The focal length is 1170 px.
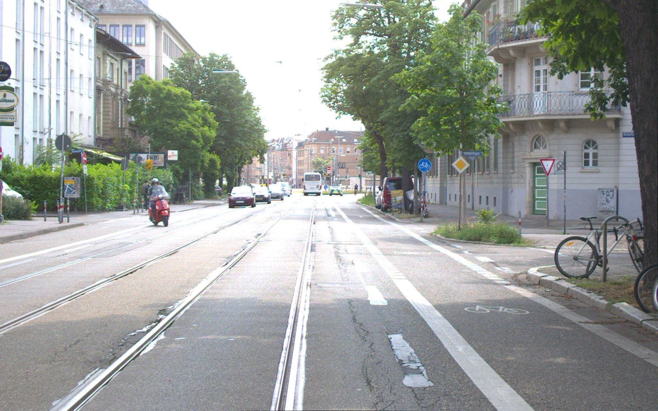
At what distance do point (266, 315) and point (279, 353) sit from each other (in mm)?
2881

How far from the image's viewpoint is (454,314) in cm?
1414

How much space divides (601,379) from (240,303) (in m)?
6.47

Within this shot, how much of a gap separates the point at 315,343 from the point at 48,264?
38.7 feet

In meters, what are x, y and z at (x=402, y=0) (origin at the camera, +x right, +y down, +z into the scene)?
(3.65, -9.60, 56.54)

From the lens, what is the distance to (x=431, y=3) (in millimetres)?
56390

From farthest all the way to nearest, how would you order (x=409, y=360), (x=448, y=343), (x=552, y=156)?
(x=552, y=156) → (x=448, y=343) → (x=409, y=360)

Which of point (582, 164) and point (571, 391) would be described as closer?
point (571, 391)

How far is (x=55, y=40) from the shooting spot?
2877 inches

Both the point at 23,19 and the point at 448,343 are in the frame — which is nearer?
the point at 448,343

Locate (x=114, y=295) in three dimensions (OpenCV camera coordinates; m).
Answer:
(-2.83, 1.25, 15.67)

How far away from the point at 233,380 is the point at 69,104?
232 ft

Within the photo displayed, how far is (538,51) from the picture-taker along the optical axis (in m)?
52.3

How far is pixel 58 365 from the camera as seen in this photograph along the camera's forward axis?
965 centimetres

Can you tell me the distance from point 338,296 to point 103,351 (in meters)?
5.92

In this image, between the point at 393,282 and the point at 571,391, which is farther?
the point at 393,282

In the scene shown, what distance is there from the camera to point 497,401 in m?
8.30

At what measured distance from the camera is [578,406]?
8281 mm

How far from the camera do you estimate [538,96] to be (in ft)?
172

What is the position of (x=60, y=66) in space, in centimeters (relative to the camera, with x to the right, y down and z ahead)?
(-1690, -847, 7440)

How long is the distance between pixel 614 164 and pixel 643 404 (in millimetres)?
42381

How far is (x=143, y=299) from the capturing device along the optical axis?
1535 cm

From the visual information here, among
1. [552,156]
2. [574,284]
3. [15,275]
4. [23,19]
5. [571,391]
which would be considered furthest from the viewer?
[23,19]
